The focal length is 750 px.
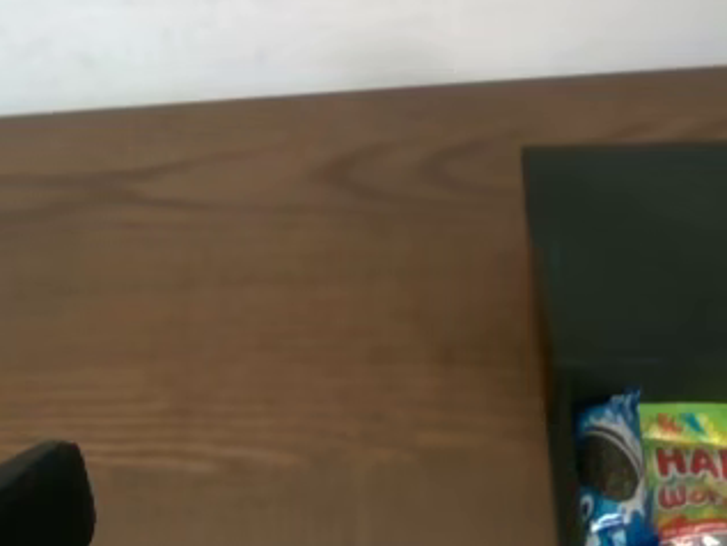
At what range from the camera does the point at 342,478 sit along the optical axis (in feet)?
1.694

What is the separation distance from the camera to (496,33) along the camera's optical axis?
67.3 cm

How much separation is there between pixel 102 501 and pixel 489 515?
0.858ft

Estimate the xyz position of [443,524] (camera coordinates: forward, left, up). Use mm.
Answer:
(492, -53, -162)

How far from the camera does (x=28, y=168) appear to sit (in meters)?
0.699

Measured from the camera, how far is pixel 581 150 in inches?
24.97

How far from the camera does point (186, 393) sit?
0.563m

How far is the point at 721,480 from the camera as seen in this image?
46.1cm

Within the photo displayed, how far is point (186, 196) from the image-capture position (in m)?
0.661

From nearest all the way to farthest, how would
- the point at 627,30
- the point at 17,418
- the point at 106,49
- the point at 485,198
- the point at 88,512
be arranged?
the point at 88,512
the point at 17,418
the point at 485,198
the point at 627,30
the point at 106,49

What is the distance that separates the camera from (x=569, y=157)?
2.073ft

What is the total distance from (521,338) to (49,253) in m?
0.396

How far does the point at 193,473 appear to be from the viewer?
53.1cm

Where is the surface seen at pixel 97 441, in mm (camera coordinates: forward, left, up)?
(552, 187, -118)

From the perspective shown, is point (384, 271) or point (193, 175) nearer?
point (384, 271)

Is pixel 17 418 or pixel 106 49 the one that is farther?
pixel 106 49

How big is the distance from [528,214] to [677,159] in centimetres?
14.5

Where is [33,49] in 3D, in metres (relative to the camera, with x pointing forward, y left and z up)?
(0.714, 0.310, 0.212)

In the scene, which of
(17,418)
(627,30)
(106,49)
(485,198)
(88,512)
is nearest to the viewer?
(88,512)

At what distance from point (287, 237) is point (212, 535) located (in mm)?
235

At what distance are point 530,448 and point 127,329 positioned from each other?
0.319 meters

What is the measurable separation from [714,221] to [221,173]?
420 mm
